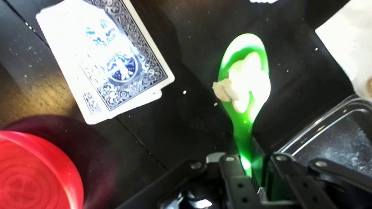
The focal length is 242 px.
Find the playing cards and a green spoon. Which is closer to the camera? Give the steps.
Playing cards: at (112, 66), depth ≈ 19.0 cm
Green spoon: at (242, 127), depth ≈ 15.4 cm
Compare the depths: 15.4 < 19.0
Closer: green spoon
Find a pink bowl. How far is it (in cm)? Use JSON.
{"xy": [23, 187], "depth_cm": 20.0}
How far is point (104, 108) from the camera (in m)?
0.196
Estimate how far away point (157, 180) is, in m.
0.108
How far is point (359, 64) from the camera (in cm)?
20.5
